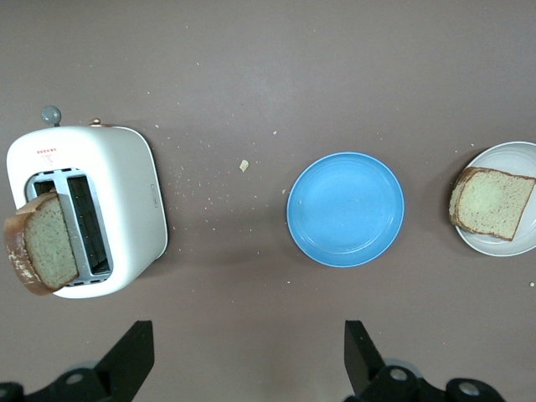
which is narrower irl: the toast slice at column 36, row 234 or the blue plate at column 345, row 207?

toast slice

From the camera's view, compared with the blue plate at column 345, row 207, is the toast slice right or left?

left

Which way along the image's horizontal axis does the toaster need to go to meet the blue plate at column 345, row 207? Reply with left or right.

right

To reach the toaster, which vertical direction in the picture must the toast slice travel?

up

Is the toast slice farther from or closer to the camera than the blue plate at column 345, row 207? State which.

closer

